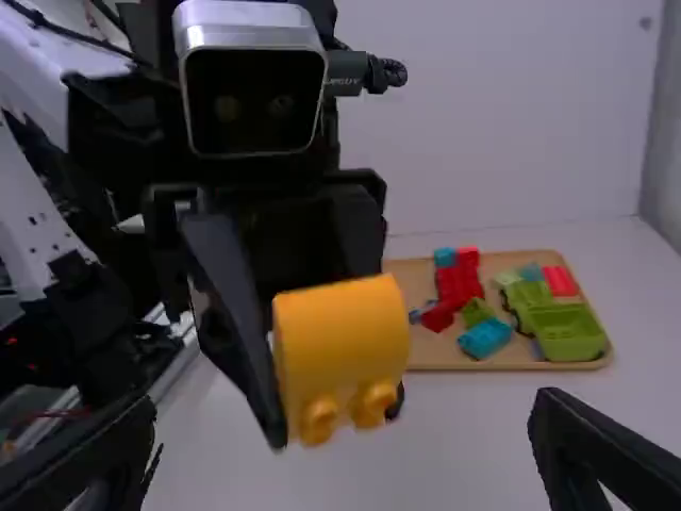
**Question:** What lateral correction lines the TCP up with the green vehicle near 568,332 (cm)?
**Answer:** 25.1cm to the right

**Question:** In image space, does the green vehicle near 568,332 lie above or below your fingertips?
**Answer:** above

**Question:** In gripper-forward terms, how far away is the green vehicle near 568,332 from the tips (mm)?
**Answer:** 312mm

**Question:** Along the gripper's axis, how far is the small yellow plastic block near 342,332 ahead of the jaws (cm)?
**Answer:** 1.0cm

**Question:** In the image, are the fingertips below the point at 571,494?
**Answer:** no

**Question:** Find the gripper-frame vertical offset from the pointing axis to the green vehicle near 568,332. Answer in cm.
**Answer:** 20.2cm down

